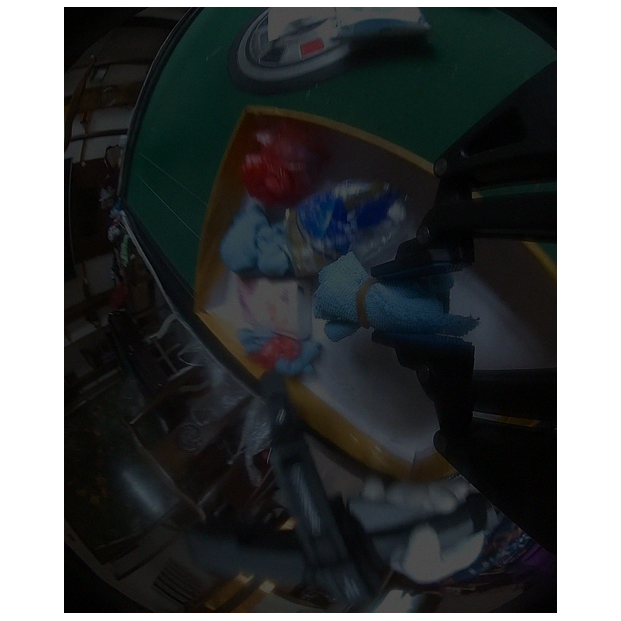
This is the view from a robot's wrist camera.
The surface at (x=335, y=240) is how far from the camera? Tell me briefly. From the viewpoint of this photo, the surface at (x=335, y=240) is 13.3cm away.
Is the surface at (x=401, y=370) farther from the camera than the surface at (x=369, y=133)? Yes.
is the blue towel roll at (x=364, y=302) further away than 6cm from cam Yes.
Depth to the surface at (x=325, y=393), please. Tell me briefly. The surface at (x=325, y=393) sits 22.7cm from the camera.
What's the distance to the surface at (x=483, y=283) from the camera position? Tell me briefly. The depth of the surface at (x=483, y=283) is 12.5cm.
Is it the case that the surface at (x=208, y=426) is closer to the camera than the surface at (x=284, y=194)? No.
